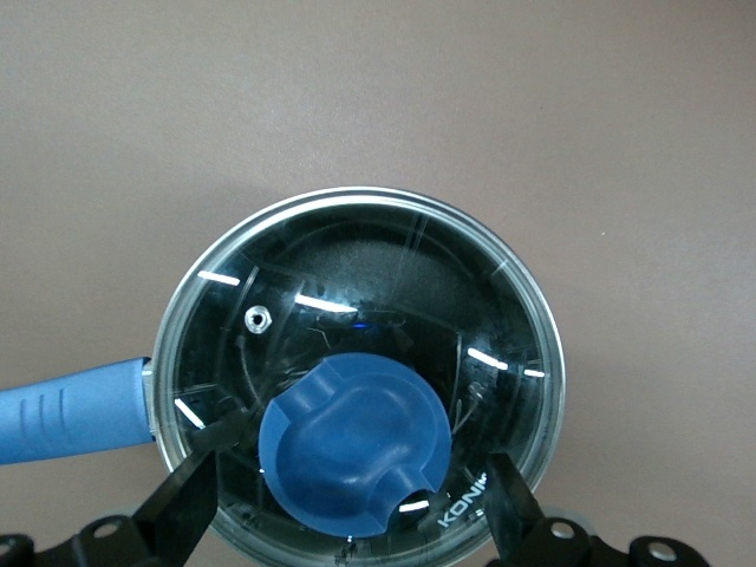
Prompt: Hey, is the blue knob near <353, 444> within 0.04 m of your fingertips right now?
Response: Yes

